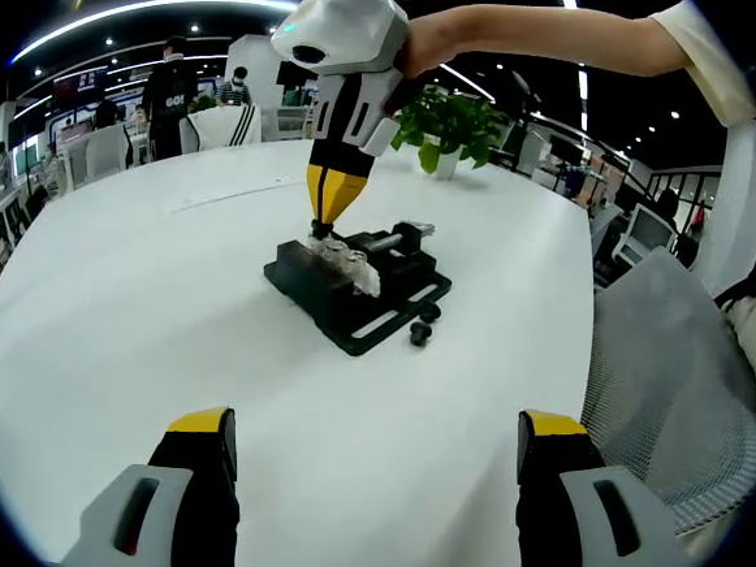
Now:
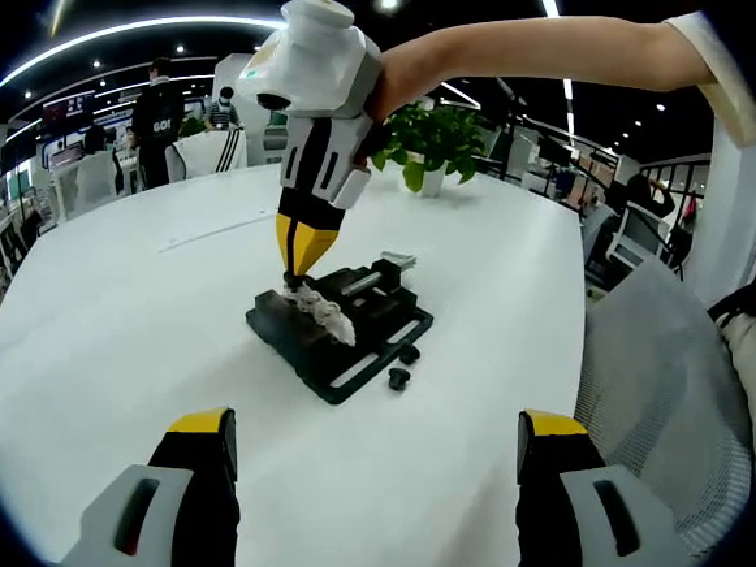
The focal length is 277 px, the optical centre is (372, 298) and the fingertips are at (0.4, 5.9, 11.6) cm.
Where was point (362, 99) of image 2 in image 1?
[392, 54]
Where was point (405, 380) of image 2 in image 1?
[426, 336]
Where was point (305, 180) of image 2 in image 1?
[336, 130]
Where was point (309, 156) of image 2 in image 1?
[340, 108]
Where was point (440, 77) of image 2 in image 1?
[463, 48]
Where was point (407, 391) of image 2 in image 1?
[428, 348]
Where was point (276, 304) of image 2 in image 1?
[299, 253]
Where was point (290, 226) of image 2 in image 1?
[321, 175]
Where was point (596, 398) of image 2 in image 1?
[604, 381]
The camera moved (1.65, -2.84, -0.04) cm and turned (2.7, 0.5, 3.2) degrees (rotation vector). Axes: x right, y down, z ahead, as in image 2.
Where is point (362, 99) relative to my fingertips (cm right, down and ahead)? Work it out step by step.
Match in image 1: (392, 54)
Lens distortion: too large to triangulate
Depth by eye ≈ 13.8 cm
Right of the camera ≈ -0.6 cm
Down from the camera ≈ -12.2 cm
Offset = (right, down, depth) - fingertips = (-0.6, -12.2, 13.8) - (0.4, 5.9, 11.6) = (-1.0, -18.1, 2.2) cm
Would the fingertips close on that exact spot? no
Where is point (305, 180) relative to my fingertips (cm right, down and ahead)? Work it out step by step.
Match in image 1: (336, 130)
Lens distortion: too large to triangulate
Depth by eye ≈ 19.2 cm
Right of the camera ≈ -5.1 cm
Down from the camera ≈ -8.9 cm
Offset = (right, down, depth) - fingertips = (-5.1, -8.9, 19.2) - (0.4, 5.9, 11.6) = (-5.5, -14.8, 7.6) cm
Would the fingertips close on that exact spot? no
